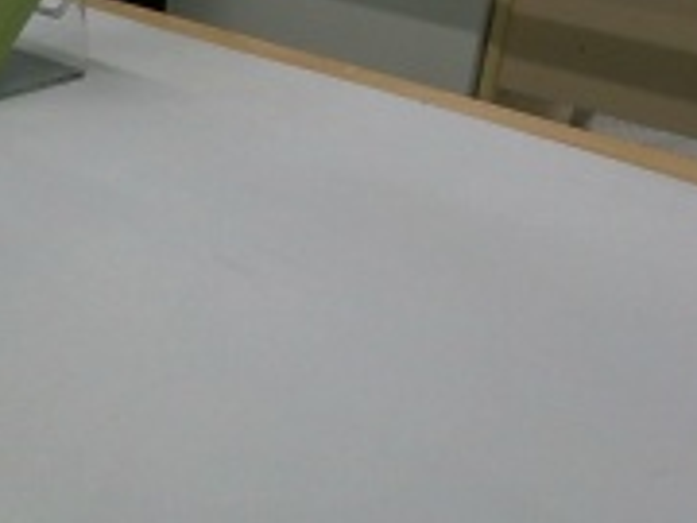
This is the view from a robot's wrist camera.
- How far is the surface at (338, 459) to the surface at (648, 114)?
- 140.2 centimetres.
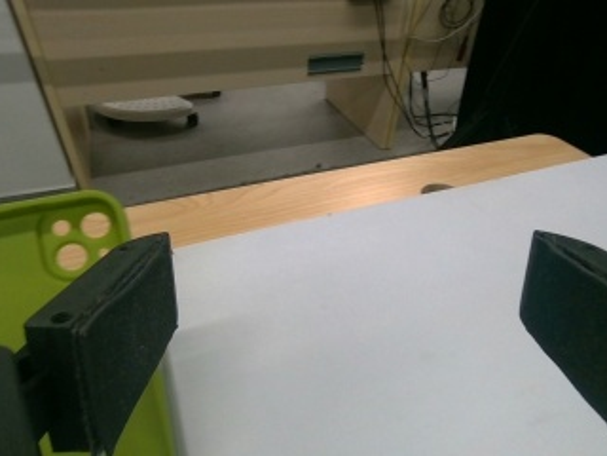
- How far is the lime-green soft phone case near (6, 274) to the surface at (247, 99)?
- 202.9 centimetres.
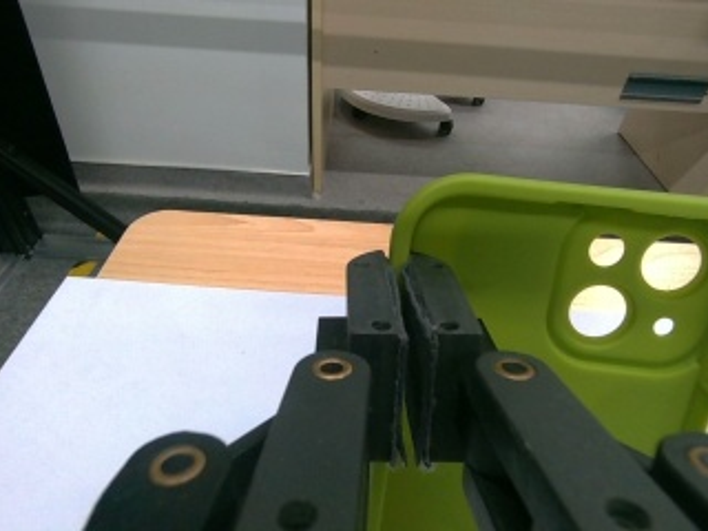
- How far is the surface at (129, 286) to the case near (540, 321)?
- 22.2 centimetres.
